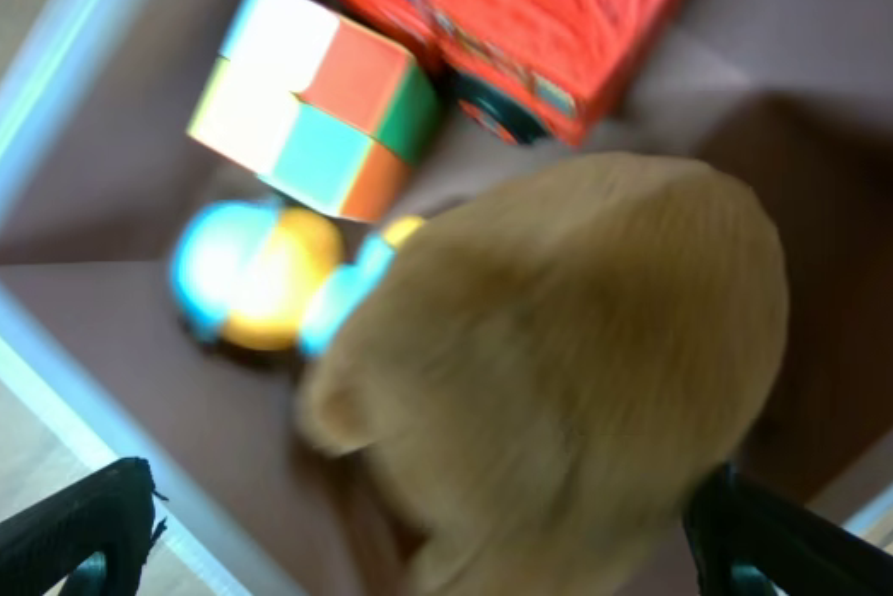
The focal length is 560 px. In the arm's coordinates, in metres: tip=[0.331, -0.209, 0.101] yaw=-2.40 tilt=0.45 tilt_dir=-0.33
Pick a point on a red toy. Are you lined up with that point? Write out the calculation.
Red toy: pixel (536, 41)
Spot straight below the gripper: (417, 486)
Error right in the picture ~ 0.017 m
Error up in the picture ~ 0.088 m
Picture right, in the arm's axes = (cos(yaw), sin(yaw)) = (cos(-2.40), sin(-2.40)) = (-0.737, -0.675)
Picture up, in the arm's axes = (-sin(yaw), cos(yaw)) = (0.675, -0.737)
Move = error right * picture right + error up * picture up = 0.017 * (-0.737, -0.675) + 0.088 * (0.675, -0.737) = (0.047, -0.076) m
Goal = tip + move = (0.331, -0.209) + (0.047, -0.076) = (0.378, -0.285) m
Distance to move = sqrt(0.047**2 + (-0.076)**2) = 0.089 m
Lined up (within 0.02 m)? 0.089 >= 0.02, so no
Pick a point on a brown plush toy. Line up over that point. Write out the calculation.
Brown plush toy: pixel (542, 376)
Spot straight below the gripper: (417, 486)
Error right in the picture ~ 0.020 m
Error up in the picture ~ 0.021 m
Picture right, in the arm's axes = (cos(yaw), sin(yaw)) = (cos(-2.40), sin(-2.40)) = (-0.737, -0.675)
Picture up, in the arm's axes = (-sin(yaw), cos(yaw)) = (0.675, -0.737)
Move = error right * picture right + error up * picture up = 0.020 * (-0.737, -0.675) + 0.021 * (0.675, -0.737) = (-0.001, -0.029) m
Goal = tip + move = (0.331, -0.209) + (-0.001, -0.029) = (0.330, -0.238) m
Distance to move = sqrt((-0.001)**2 + (-0.029)**2) = 0.029 m
Lined up to begin with (within 0.02 m)? 0.029 >= 0.02, so no
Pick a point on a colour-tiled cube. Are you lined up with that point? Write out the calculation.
Colour-tiled cube: pixel (316, 111)
Spot straight below the gripper: (417, 486)
Error right in the picture ~ -0.044 m
Error up in the picture ~ 0.079 m
Picture right, in the arm's axes = (cos(yaw), sin(yaw)) = (cos(-2.40), sin(-2.40)) = (-0.737, -0.675)
Picture up, in the arm's axes = (-sin(yaw), cos(yaw)) = (0.675, -0.737)
Move = error right * picture right + error up * picture up = -0.044 * (-0.737, -0.675) + 0.079 * (0.675, -0.737) = (0.086, -0.029) m
Goal = tip + move = (0.331, -0.209) + (0.086, -0.029) = (0.417, -0.238) m
Distance to move = sqrt(0.086**2 + (-0.029)**2) = 0.091 m
Lined up (within 0.02 m)? 0.091 >= 0.02, so no
